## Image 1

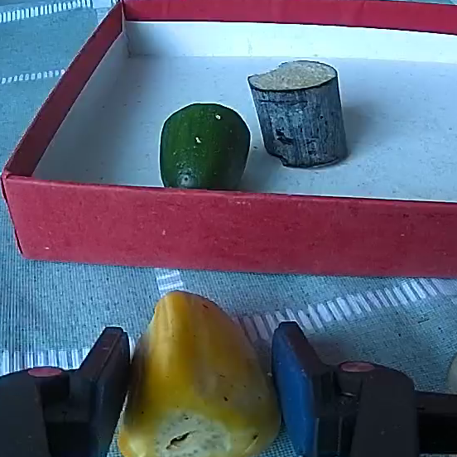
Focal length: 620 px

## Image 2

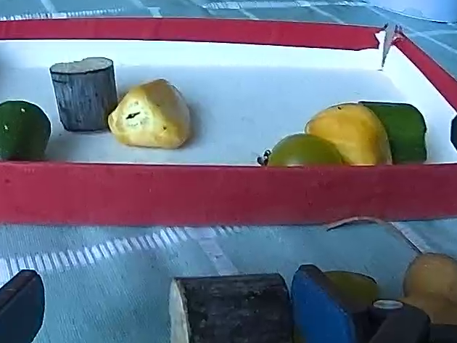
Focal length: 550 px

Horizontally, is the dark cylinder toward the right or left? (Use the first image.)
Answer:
Right.
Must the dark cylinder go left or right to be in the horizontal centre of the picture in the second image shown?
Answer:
Right.
